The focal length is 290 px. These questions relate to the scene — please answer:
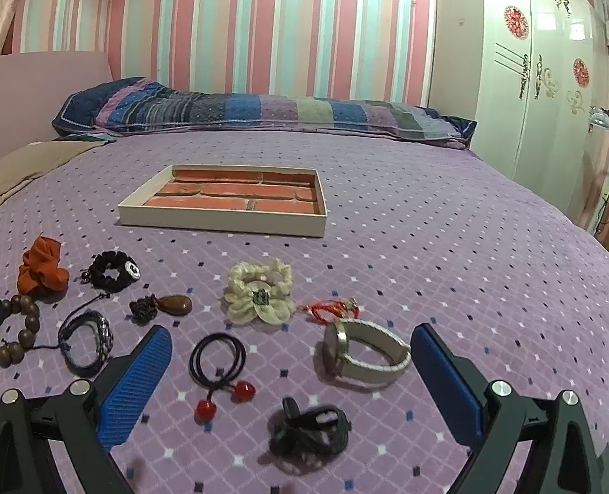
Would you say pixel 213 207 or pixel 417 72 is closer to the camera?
pixel 213 207

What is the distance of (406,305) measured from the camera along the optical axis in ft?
1.02

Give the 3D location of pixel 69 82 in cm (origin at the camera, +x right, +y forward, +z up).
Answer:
(-130.3, 101.6, 93.4)

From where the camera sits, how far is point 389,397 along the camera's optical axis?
21.5cm

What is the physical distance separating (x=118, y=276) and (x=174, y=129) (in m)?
1.09

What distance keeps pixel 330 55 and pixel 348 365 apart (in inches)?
76.32

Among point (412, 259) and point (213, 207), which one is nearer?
point (412, 259)

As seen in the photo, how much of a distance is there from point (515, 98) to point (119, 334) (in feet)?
6.54

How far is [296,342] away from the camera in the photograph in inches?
10.12

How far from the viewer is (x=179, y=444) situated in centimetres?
16.5

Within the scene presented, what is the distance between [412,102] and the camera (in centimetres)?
179.5

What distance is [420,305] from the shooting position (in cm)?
31.1

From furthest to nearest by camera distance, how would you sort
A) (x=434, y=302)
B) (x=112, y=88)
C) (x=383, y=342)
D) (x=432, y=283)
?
(x=112, y=88) → (x=432, y=283) → (x=434, y=302) → (x=383, y=342)

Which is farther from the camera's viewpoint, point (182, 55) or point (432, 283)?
point (182, 55)

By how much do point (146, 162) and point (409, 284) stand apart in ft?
2.48

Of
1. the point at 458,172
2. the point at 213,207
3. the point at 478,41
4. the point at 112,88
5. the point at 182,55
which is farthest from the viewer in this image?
the point at 182,55

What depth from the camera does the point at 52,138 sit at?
0.96 m

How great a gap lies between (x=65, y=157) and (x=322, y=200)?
0.96m

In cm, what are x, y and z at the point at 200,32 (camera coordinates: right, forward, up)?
(-65.7, 141.9, 141.2)

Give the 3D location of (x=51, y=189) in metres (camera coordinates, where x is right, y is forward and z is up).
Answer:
(-0.661, 0.533, 0.153)

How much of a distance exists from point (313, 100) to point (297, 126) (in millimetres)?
205

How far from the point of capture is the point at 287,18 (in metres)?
1.44

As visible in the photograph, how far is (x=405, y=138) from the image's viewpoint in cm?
131.5
